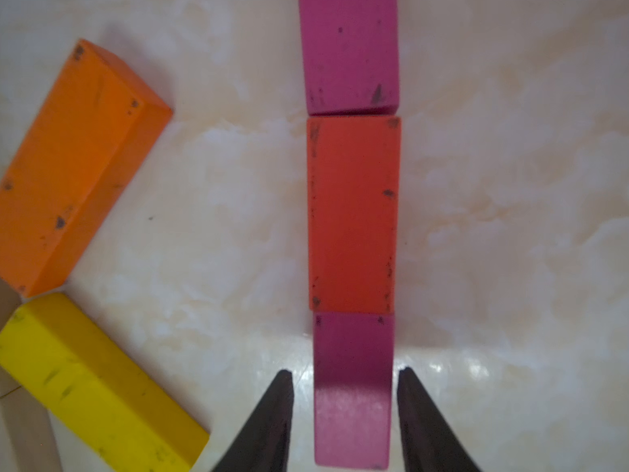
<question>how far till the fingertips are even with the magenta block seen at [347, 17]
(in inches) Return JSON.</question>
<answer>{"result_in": 1.4}</answer>
